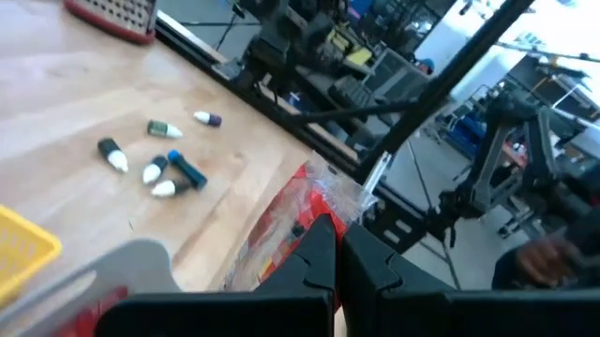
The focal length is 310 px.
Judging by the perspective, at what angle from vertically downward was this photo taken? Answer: about 62°
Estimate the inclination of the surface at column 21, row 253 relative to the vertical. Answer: about 31°
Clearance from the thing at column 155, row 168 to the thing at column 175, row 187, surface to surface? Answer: about 1.0 cm
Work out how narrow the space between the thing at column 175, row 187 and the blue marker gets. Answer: about 1.6 cm
